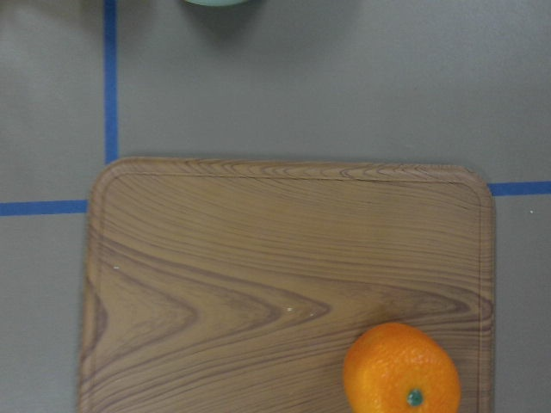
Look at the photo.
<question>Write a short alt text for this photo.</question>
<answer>An orange citrus fruit sits on a wood-patterned tray on a grey surface marked with blue tape.</answer>
<question>quick check: the spot at pixel (445, 378) or the spot at pixel (305, 156) closer to cam?</question>
<answer>The spot at pixel (445, 378), by the look of it.</answer>
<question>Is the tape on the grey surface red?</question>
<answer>No, it's blue.</answer>
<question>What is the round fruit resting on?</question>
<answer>The fruit is resting on a flat brown board or tray with a wood-grain pattern.</answer>
<question>From where this photo was taken, how far away is the orange near (401, 370)? [centimetres]</question>
<answer>About 24.5 centimeters from the camera.</answer>
